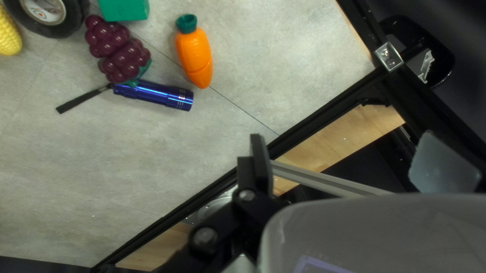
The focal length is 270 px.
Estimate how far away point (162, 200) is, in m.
0.509
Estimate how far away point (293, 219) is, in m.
0.077
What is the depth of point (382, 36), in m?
0.324
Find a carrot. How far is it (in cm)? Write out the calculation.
Location: (193, 48)
Edge pixels: (183, 15), (204, 88)
Span in the image = sqrt((204 - 183)^2 + (88 - 15)^2) = 76 px
Real span: about 7.8 cm
Distance = focal length * real span / span in the image = 270 * 7.8 / 76 = 27.7 cm
